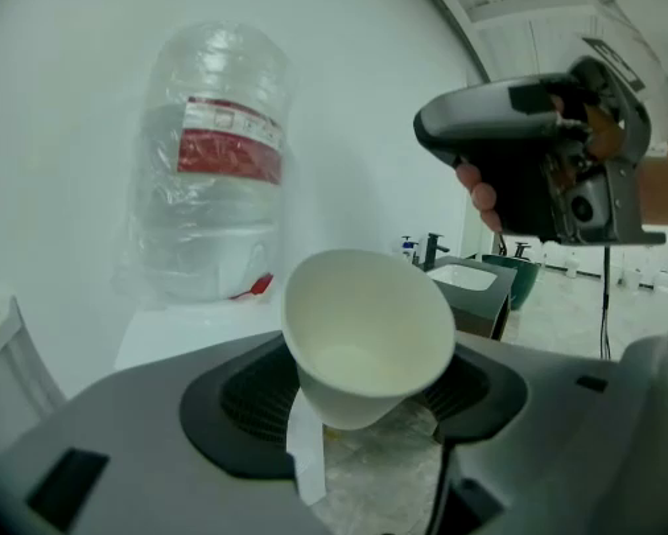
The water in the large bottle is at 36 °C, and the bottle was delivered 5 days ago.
Question: the spot at pixel (176, 177) further from lens than the spot at pixel (448, 267)
True or false?
Answer: False.

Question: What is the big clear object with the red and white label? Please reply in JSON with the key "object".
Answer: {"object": "water bottle"}

Question: So which is further, the spot at pixel (371, 227) or the white paper cup @ (366, 336)? Answer in a sentence.
Answer: My answer is the spot at pixel (371, 227).

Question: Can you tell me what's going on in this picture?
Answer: A gripper holds a white cup in front of a water dispenser with a big plastic-wrapped bottle on top, while a hand holds another gray and black device on the right and a sink stands in the background.

Question: Compute the norm of the vector from the spot at pixel (219, 163) to the white paper cup @ (366, 336). Tell me briefly.
Answer: Approximately 25.2 centimeters.

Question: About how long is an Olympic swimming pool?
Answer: 50 meters

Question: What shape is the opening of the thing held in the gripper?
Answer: Round

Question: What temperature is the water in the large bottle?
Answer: 36 °C

Question: is the camera less than 20 centimeters away from the spot at pixel (392, 311)
True or false?
Answer: True.

